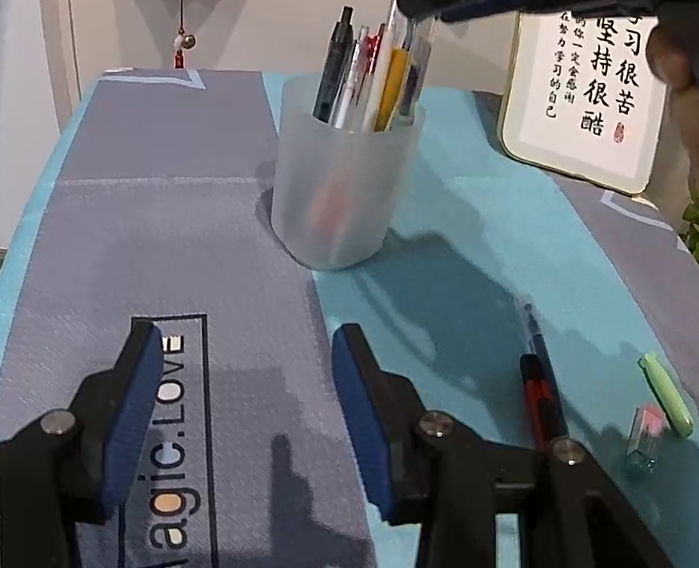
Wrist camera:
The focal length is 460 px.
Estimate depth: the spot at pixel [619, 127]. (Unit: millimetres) 395
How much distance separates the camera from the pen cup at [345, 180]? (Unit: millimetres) 223
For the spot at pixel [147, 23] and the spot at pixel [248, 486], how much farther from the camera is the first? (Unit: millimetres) 352
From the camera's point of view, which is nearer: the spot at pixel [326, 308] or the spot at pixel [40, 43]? spot at pixel [326, 308]
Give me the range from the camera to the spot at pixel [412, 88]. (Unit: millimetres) 231
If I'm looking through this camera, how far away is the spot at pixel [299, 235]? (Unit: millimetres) 257
